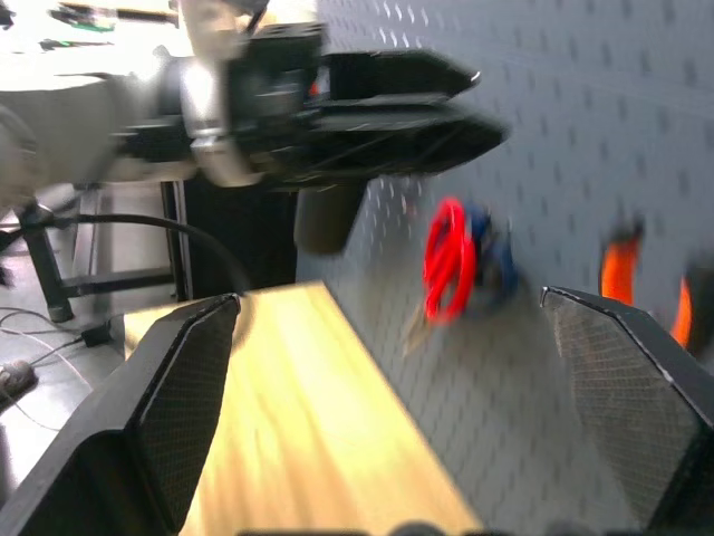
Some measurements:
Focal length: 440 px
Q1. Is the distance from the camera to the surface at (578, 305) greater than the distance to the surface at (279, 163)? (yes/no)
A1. no

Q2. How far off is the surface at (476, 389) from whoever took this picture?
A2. 0.37 m

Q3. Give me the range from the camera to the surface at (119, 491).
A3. 0.06 m

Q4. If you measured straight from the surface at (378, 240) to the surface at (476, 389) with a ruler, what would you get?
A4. 0.21 m

